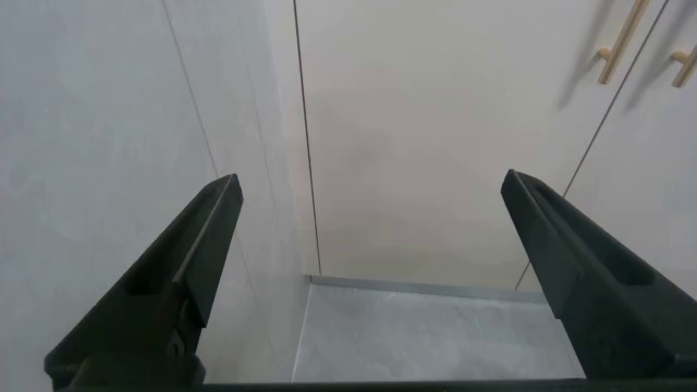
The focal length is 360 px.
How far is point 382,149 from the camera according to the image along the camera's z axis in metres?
0.639

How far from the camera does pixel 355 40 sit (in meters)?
0.519

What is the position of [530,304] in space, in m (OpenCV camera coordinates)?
(0.444, 0.251, 0.854)

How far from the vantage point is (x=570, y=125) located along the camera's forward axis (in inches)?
22.78

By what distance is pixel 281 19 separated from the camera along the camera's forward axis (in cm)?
51.0

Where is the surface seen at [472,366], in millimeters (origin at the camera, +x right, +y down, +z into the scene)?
(262, 349, 743)

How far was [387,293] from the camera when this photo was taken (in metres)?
0.869

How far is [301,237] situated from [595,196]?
0.607 m

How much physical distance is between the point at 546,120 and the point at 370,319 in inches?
21.45

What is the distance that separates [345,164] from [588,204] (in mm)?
487

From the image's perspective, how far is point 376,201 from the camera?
0.725 metres

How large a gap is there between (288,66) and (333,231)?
0.371m

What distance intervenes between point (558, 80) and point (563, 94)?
2.8cm

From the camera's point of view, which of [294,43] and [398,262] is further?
[398,262]

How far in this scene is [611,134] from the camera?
0.595 m

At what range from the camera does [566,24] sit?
1.567 feet

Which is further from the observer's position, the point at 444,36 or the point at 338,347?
the point at 338,347

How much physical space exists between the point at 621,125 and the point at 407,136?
350mm

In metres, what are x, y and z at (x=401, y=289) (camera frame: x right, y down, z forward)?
(0.134, 0.221, 0.884)

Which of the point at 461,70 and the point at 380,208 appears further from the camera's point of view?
the point at 380,208

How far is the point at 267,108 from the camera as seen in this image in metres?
0.537
